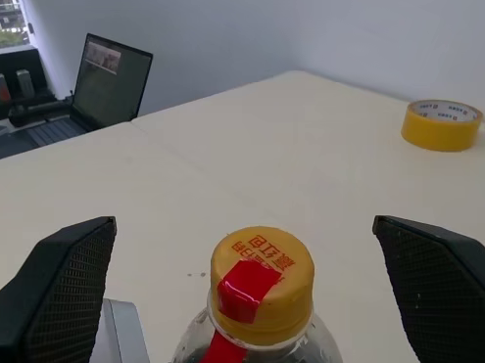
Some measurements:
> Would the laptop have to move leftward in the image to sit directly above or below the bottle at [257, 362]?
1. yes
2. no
2.
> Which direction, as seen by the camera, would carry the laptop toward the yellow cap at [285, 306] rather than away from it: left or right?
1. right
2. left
1.
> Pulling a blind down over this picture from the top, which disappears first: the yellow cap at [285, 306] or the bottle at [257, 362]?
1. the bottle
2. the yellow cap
2.
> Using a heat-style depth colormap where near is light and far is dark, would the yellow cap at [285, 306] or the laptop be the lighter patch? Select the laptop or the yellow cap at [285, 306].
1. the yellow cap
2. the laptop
1.
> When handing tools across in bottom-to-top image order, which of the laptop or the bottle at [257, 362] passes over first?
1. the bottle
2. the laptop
1.
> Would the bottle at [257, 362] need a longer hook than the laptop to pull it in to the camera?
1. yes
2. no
2.
